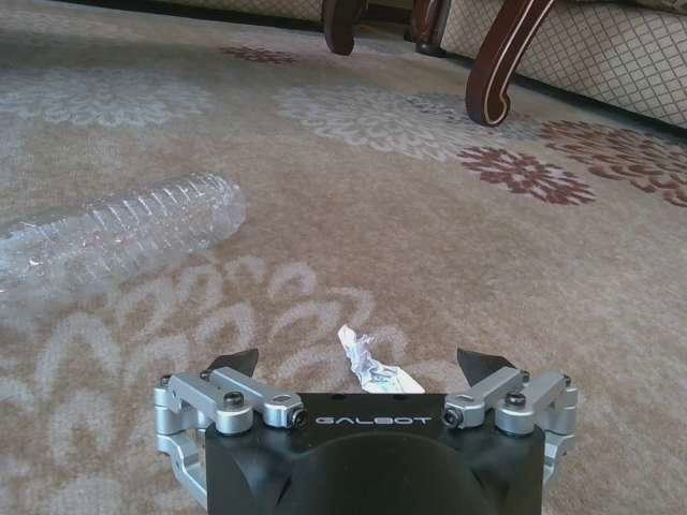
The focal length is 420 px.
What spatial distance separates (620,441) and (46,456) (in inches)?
12.95

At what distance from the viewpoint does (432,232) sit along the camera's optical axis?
45.5 cm

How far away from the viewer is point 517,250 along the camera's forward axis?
0.453m

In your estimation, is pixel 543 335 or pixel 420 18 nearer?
pixel 543 335

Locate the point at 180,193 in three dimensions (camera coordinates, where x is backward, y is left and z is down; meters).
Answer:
(-0.323, 0.121, -0.052)

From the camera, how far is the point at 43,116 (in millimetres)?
551

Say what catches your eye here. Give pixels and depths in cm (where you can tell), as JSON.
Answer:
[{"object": "small shiny wrapper", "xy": [371, 365], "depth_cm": 26.9}, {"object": "clear ribbed tube", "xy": [119, 237]}]

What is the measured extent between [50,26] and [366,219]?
1064mm

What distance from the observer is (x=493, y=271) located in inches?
16.11

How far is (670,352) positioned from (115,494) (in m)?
0.413

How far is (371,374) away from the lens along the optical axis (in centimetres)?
26.6

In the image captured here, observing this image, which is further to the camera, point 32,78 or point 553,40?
point 553,40

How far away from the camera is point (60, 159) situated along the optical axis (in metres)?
0.459

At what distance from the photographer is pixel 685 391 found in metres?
0.312

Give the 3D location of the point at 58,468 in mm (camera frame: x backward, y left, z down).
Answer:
(-198, 133, 99)

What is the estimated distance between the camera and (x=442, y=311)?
1.134 ft

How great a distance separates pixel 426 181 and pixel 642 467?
403 mm

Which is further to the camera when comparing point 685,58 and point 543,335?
point 685,58
